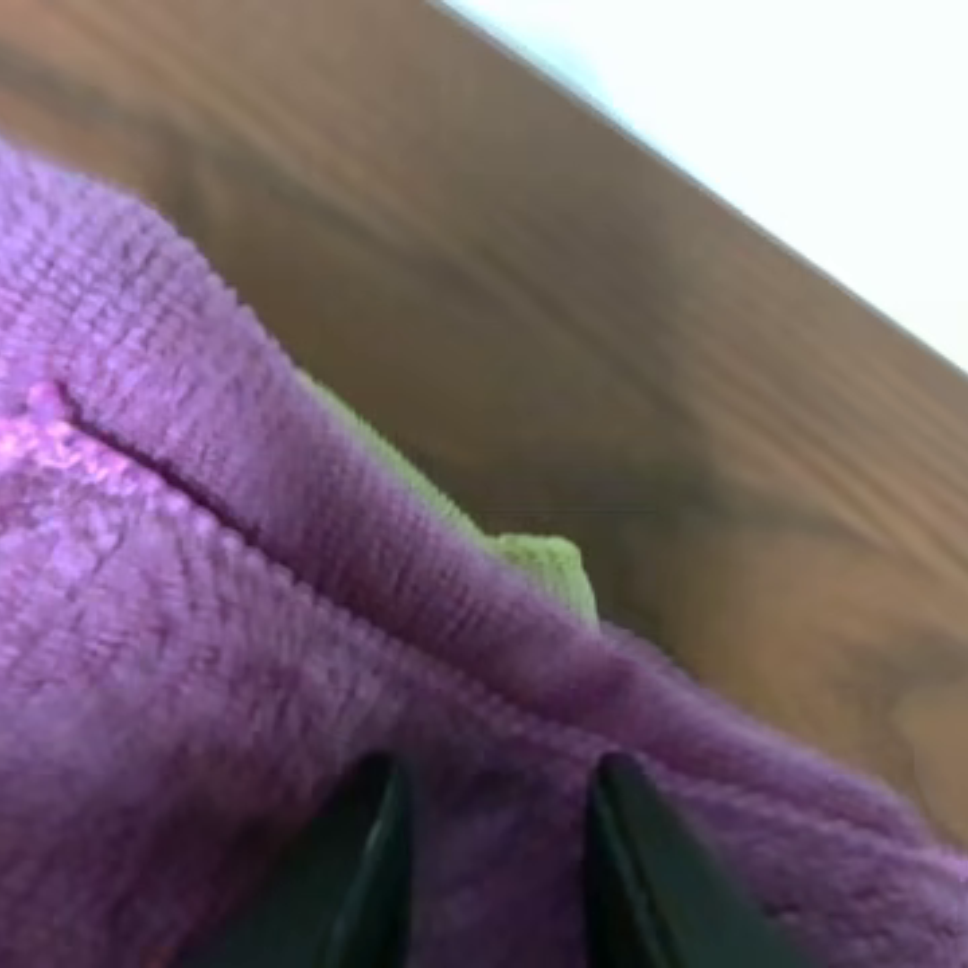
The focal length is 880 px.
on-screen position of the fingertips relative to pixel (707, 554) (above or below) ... Below.
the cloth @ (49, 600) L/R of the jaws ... Left.
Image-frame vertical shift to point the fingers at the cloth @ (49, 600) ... Up.
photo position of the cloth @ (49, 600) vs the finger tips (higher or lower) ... Higher.
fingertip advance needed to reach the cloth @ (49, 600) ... 1.4 cm.
